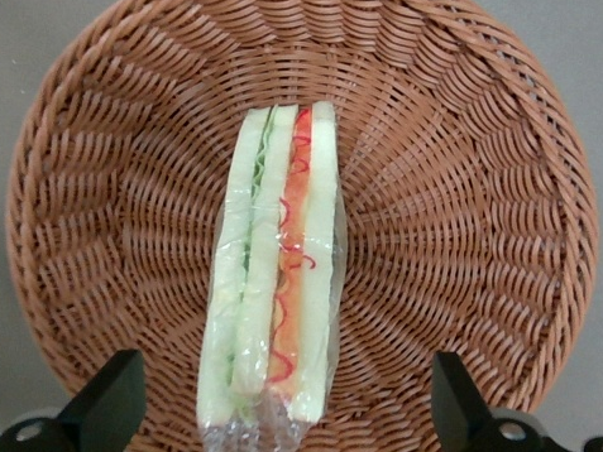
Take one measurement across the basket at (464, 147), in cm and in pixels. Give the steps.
Physical size ≈ 29.1 cm
Edge pixels: (6, 222), (597, 222)
Size in the image = 597 − 6 = 591 px
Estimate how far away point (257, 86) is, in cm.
26.7
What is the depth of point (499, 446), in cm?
9.9
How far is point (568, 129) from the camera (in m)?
0.22
